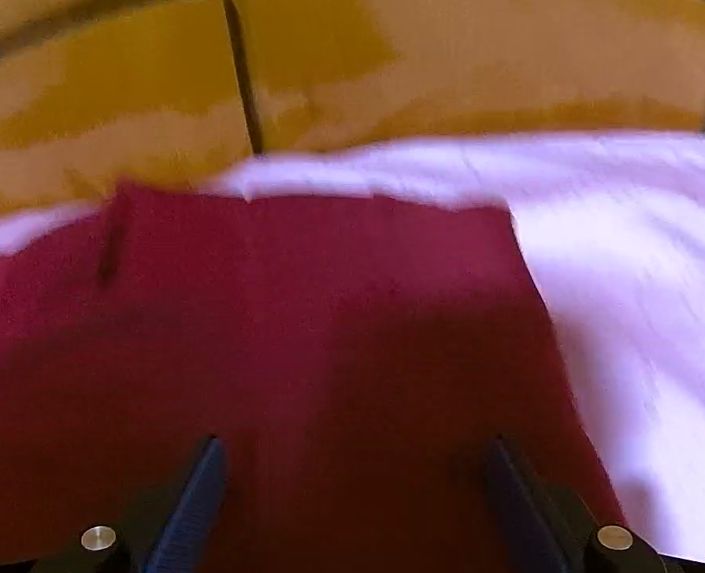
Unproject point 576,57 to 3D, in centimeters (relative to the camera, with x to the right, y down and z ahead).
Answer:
(16.3, -17.1, 30.3)

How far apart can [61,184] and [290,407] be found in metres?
0.322

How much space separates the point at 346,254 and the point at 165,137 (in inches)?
8.61

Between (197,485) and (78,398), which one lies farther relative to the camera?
(78,398)

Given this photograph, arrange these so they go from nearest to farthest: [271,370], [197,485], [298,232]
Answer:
1. [197,485]
2. [271,370]
3. [298,232]

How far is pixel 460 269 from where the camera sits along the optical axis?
0.576 ft

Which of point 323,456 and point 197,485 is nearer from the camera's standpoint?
point 197,485

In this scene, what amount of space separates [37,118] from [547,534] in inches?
15.72

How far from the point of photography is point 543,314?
15.9 centimetres

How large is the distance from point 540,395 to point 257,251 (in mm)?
124

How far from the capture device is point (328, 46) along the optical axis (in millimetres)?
298

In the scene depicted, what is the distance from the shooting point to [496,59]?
1.006 ft

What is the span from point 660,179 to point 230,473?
0.918 ft

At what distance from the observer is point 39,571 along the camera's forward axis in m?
0.064

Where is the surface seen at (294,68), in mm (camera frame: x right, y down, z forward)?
(-39, -148, 306)

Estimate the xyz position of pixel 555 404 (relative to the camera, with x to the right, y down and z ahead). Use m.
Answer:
(0.060, 0.034, 0.132)

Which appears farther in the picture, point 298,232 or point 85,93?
point 85,93

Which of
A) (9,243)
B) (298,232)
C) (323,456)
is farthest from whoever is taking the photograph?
(9,243)

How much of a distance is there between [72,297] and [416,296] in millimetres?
149

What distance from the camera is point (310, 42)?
0.295m

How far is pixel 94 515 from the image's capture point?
0.403 feet

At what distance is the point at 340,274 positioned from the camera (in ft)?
0.595

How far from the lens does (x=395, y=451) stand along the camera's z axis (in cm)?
12.8
